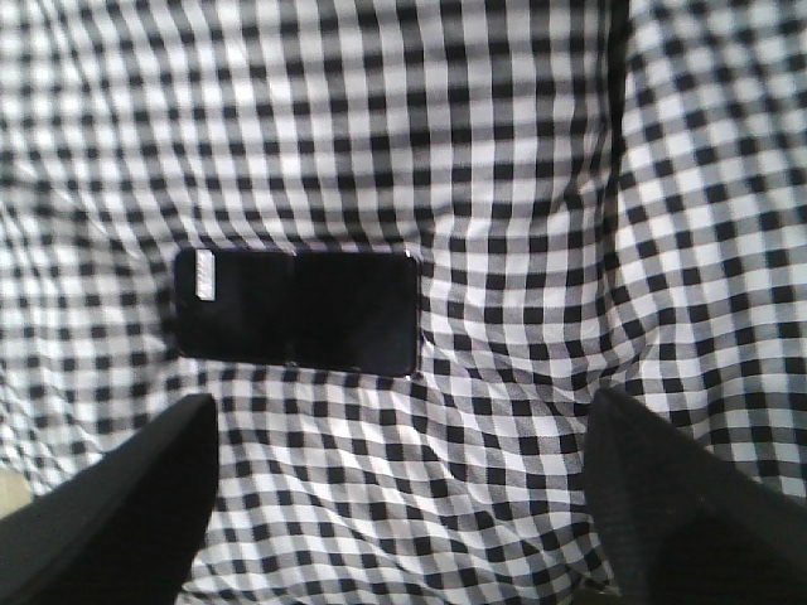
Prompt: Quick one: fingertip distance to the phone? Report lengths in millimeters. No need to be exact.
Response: 276

